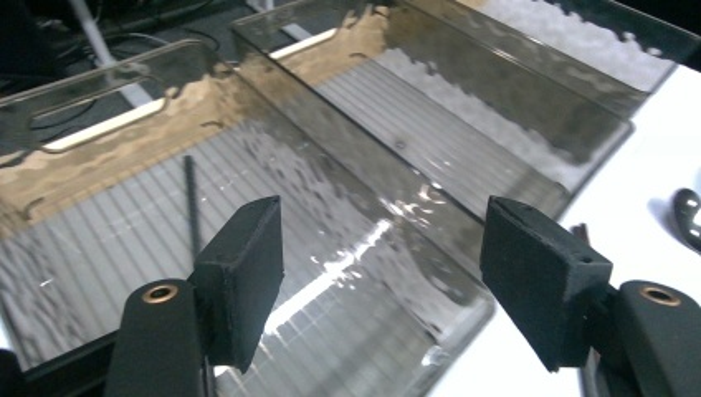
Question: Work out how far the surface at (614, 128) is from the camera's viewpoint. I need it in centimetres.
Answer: Its depth is about 25.1 centimetres.

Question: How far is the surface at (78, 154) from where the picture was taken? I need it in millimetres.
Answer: Looks like 247 millimetres.

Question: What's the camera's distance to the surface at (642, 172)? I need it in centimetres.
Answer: Around 32.5 centimetres.

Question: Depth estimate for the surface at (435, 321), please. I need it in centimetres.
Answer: I'd estimate 21.1 centimetres.

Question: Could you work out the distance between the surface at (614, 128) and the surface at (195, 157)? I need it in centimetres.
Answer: I'd say 31.0 centimetres.

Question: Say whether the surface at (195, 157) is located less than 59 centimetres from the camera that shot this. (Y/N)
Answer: Y.

